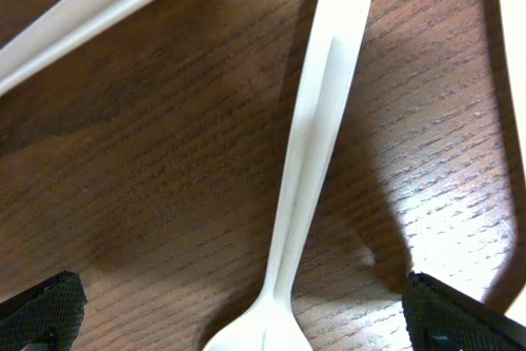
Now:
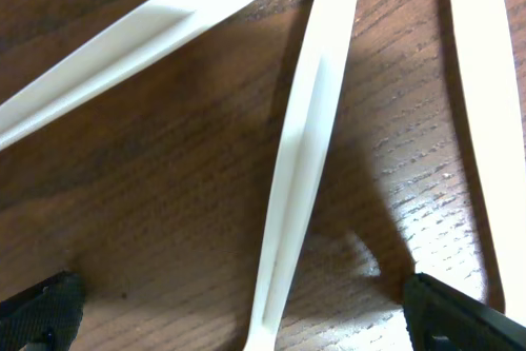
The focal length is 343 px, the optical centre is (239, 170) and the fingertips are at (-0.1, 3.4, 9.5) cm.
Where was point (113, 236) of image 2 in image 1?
[131, 174]
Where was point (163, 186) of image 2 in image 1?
[180, 123]
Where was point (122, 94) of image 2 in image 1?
[141, 23]
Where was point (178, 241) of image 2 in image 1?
[194, 182]
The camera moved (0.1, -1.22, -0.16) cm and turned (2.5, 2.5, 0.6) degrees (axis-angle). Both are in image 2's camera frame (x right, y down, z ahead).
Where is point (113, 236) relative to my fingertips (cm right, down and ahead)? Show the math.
Same point in image 1: (131, 174)
Lens distortion: small
Without the rotation = (131, 174) rotated by (-2.5, -2.5, -0.6) degrees = (114, 190)
Shift in y = 190 - 236 = -46 px
Pixels from centre = 190 - 170 = 20 px
Depth = (focal length * move down - pixels from centre * move ahead) / shift = (343 * (-1.22) - 20 * (-0.16)) / (-46) = (-418.46 - (-3.2)) / (-46) = -415.26 / (-46) = 9.0 cm
Right of the camera = (x - centre x) * depth / focal length = (113 - 239) * 9.0 / 343 = -3.3 cm
Down from the camera = (y - centre y) * depth / focal length = (236 - 170) * 9.0 / 343 = 1.7 cm
Offset = (right, down, depth) - fingertips = (-3.3, 1.7, 9.0) - (-0.1, 3.4, 9.5) = (-3.2, -1.7, -0.5) cm
Between the fingers? maybe
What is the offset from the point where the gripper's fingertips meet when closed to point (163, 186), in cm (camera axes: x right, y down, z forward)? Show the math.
Same point in image 1: (180, 123)
Lens distortion: small
Without the rotation = (180, 123) rotated by (-2.5, -2.5, -0.6) degrees = (164, 139)
Shift in y = 139 - 186 = -47 px
Pixels from centre = 139 - 170 = -31 px
Depth = (focal length * move down - pixels from centre * move ahead) / shift = (343 * (-1.22) - (-31) * (-0.16)) / (-47) = (-418.46 - 4.96) / (-47) = -423.42 / (-47) = 9.0 cm
Right of the camera = (x - centre x) * depth / focal length = (163 - 239) * 9.0 / 343 = -2.0 cm
Down from the camera = (y - centre y) * depth / focal length = (186 - 170) * 9.0 / 343 = 0.4 cm
Offset = (right, down, depth) - fingertips = (-2.0, 0.4, 9.0) - (-0.1, 3.4, 9.5) = (-1.9, -3.0, -0.5) cm
Between the fingers? no
